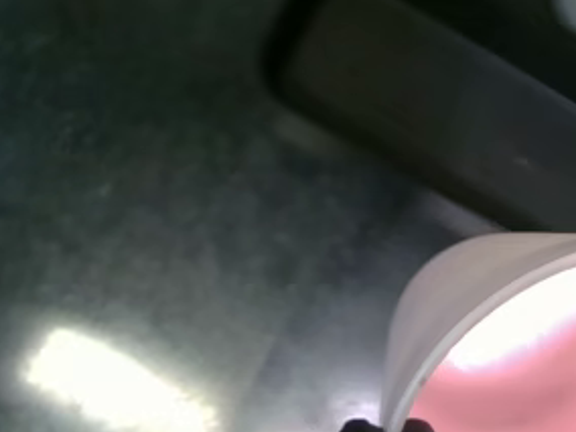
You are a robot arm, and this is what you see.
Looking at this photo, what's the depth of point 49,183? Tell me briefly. About 32.2 centimetres from the camera.
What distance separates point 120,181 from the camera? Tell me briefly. About 32.2 centimetres.
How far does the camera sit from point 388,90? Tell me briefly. It's about 32.1 centimetres away.
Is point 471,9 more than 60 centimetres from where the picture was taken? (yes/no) No
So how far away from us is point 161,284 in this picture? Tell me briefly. I'd say 32.0 centimetres.
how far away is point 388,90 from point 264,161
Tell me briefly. Around 6.9 centimetres.
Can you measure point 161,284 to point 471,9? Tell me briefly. That's roughly 19.9 centimetres.
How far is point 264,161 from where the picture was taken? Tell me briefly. About 32.1 centimetres from the camera.
